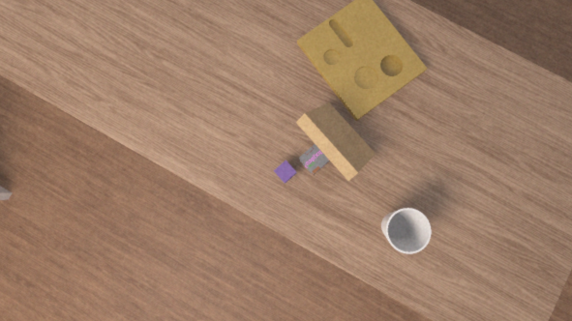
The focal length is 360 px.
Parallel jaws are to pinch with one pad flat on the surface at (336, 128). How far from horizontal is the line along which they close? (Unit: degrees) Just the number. 35
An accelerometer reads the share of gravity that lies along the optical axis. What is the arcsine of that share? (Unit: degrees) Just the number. 84
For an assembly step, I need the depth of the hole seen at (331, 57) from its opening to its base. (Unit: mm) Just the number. 8
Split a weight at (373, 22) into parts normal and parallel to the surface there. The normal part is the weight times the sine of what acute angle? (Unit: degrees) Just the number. 90
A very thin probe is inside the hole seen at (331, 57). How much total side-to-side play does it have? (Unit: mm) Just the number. 36
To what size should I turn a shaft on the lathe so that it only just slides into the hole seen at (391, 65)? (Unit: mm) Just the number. 48
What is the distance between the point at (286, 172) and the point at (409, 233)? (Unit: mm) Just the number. 279
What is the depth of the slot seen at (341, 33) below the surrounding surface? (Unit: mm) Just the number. 10
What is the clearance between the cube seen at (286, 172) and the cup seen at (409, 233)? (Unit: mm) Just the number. 199
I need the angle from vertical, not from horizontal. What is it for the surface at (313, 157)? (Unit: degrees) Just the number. 90
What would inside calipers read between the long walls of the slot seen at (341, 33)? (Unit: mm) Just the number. 21
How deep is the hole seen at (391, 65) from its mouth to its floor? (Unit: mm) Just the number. 20
